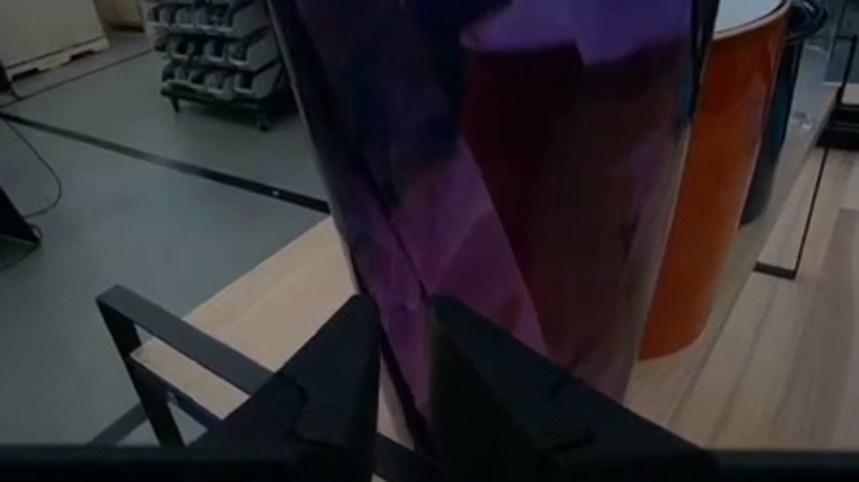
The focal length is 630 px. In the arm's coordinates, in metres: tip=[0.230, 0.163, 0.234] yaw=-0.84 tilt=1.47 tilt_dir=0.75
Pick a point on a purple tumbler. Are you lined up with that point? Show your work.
Purple tumbler: pixel (508, 118)
Where the gripper would land if lowered vertically: below the picture
Error right in the picture ≈ 0.020 m
Error up in the picture ≈ 0.010 m
Picture right, in the arm's axes = (cos(yaw), sin(yaw)) = (cos(-0.84), sin(-0.84)) = (0.667, -0.745)
Picture up, in the arm's axes = (-sin(yaw), cos(yaw)) = (0.745, 0.667)
Move = error right · picture right + error up · picture up = 0.020 · (0.667, -0.745) + 0.010 · (0.745, 0.667) = (0.021, -0.008) m
Goal = tip + move = (0.230, 0.163) + (0.021, -0.008) = (0.251, 0.155) m
Distance to move = √(0.021² + (-0.008)²) = 0.022 m
Lined up (within 0.02 m)? 0.022 ≥ 0.02, so no
